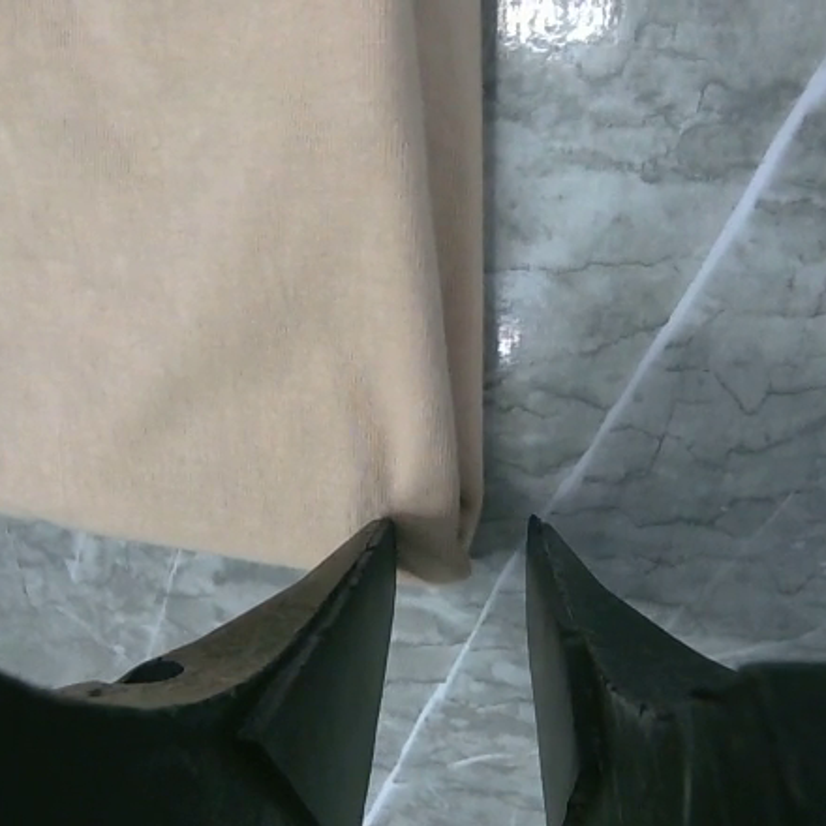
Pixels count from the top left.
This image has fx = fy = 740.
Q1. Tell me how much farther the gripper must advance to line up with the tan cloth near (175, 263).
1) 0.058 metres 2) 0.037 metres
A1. 2)

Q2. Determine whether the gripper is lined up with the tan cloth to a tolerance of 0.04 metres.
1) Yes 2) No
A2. 2)

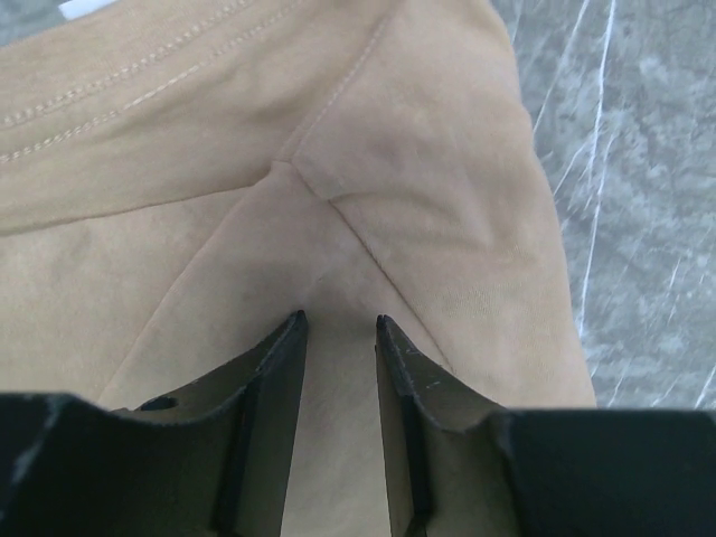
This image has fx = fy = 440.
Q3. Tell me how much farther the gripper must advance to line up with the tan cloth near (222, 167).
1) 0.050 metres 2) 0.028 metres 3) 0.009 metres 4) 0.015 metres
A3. 2)

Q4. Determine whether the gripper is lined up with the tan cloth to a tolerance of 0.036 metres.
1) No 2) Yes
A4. 1)

